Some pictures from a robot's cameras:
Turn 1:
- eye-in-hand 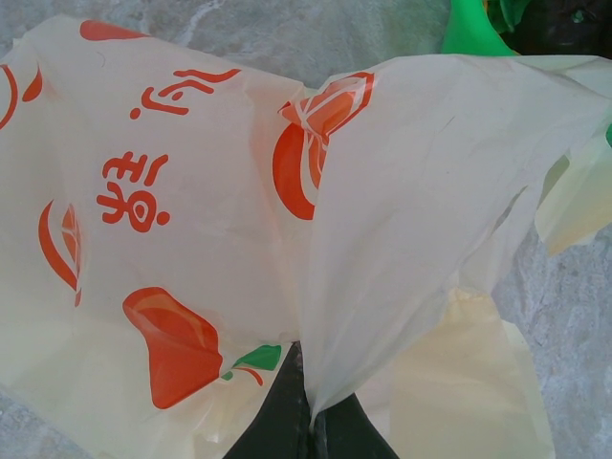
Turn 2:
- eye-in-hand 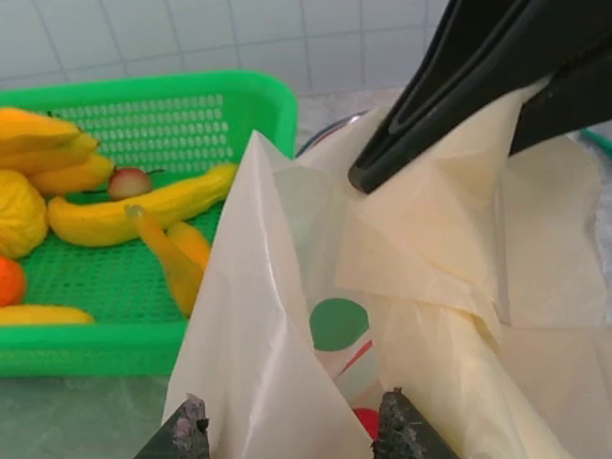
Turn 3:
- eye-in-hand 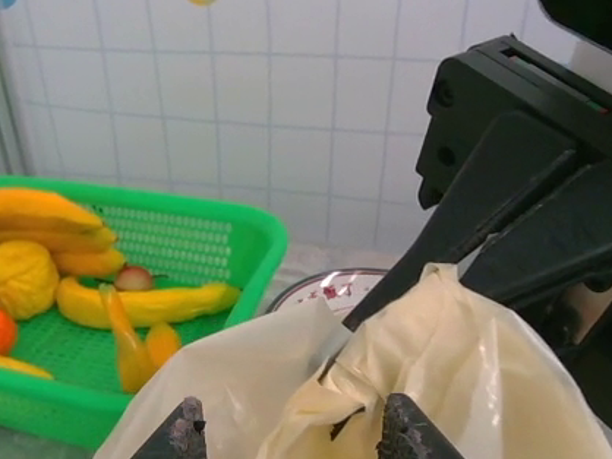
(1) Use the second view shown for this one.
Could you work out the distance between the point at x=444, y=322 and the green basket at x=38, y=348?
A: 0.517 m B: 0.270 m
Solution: B
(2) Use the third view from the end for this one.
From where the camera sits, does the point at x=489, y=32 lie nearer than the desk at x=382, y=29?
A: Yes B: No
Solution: A
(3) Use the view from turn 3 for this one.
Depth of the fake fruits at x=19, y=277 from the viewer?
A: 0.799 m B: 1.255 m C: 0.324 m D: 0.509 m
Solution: D
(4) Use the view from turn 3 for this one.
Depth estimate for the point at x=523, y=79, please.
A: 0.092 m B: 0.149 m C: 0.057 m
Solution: B
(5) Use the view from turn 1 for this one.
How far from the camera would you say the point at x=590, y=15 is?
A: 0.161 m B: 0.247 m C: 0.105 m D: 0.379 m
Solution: B
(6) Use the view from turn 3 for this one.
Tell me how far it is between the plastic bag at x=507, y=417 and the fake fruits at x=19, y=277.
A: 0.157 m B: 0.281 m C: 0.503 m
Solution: C
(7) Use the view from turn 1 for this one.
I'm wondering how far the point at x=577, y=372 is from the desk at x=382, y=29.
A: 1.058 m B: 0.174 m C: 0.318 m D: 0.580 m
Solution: C
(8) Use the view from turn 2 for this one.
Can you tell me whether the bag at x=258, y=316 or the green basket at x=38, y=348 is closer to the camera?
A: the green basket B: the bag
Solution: B
